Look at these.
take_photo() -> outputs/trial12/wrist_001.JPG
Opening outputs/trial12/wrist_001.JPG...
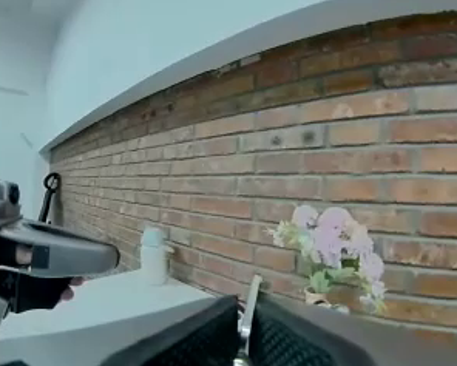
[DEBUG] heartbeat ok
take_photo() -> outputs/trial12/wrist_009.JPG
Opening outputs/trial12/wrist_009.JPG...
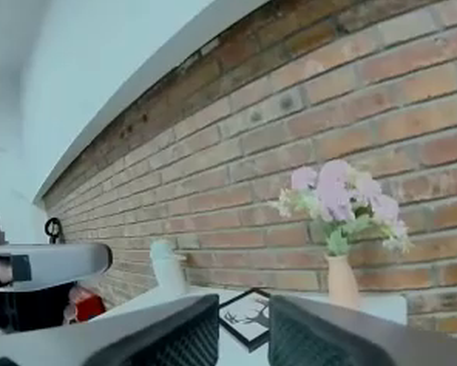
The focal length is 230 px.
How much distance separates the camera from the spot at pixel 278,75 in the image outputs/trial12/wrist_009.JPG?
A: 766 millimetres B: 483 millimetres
B
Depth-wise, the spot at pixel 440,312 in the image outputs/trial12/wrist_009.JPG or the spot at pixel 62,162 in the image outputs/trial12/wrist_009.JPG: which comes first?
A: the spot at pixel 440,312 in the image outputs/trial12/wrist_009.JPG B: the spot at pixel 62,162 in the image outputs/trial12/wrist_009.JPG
A
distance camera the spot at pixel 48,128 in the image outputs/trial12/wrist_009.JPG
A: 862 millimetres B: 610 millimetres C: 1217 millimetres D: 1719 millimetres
C
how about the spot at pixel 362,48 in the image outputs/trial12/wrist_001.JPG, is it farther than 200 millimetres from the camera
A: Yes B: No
A
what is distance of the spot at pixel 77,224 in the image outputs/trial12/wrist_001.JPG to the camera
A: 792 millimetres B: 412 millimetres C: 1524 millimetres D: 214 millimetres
C
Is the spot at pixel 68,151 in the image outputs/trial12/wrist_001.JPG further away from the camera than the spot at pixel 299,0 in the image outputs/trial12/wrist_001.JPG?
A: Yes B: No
A
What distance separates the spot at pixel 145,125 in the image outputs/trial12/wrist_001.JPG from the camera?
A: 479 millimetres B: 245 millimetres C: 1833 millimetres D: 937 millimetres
D
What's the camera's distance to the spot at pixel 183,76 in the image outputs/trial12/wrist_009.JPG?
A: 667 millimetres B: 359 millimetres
A
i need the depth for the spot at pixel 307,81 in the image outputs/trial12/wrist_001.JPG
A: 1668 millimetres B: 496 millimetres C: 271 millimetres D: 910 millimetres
B
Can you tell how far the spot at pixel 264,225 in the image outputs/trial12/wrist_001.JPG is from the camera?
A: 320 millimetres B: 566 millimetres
B
